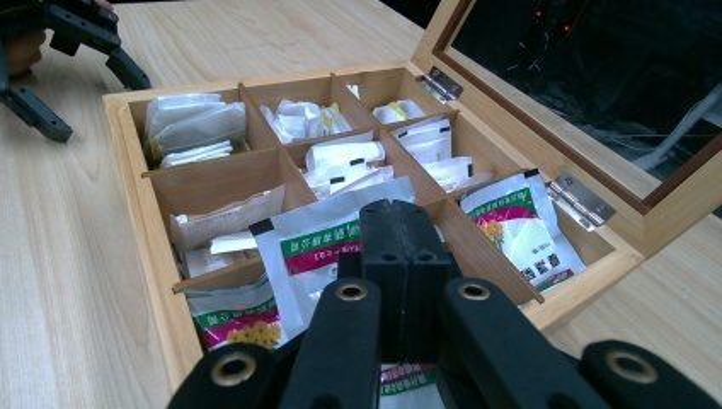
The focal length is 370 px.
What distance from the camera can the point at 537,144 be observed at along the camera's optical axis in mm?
242

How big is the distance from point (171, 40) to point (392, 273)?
0.463 metres

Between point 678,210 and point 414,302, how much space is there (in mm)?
189

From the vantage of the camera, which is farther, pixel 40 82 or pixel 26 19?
pixel 40 82

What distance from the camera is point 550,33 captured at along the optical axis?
5.603ft

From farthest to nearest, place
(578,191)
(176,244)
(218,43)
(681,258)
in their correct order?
(218,43) → (681,258) → (578,191) → (176,244)

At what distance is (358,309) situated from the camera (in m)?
0.066

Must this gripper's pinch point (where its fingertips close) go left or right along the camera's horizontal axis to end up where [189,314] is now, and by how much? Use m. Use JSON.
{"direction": "left", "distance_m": 0.072}

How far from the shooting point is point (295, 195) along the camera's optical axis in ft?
0.670

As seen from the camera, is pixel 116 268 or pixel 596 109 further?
pixel 596 109

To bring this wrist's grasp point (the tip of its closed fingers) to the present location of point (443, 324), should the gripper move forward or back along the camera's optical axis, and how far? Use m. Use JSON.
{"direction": "back", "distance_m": 0.037}

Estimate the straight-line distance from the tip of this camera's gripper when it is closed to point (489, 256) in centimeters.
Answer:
9.6

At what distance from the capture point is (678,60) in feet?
4.825

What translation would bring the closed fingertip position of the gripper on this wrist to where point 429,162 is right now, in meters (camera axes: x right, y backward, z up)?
(0.041, -0.152, 0.036)

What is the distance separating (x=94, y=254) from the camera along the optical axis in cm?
22.8

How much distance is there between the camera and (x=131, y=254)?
0.762 feet

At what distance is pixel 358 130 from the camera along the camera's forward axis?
0.235 metres

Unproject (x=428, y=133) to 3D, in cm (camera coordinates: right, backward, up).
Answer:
(4.8, -26.0, 5.0)

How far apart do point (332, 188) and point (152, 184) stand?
0.303 ft

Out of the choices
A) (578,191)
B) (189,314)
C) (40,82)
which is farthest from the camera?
(40,82)

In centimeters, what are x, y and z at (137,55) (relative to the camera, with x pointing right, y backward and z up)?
(-23.9, -39.4, 16.0)

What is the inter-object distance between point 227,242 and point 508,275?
13.8 centimetres

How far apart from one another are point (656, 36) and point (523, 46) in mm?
511

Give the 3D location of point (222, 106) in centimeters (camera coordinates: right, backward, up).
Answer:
(-8.7, -23.2, 6.2)

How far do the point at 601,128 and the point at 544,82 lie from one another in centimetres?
38.5

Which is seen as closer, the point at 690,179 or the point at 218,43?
the point at 690,179

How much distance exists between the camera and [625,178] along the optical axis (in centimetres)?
22.0
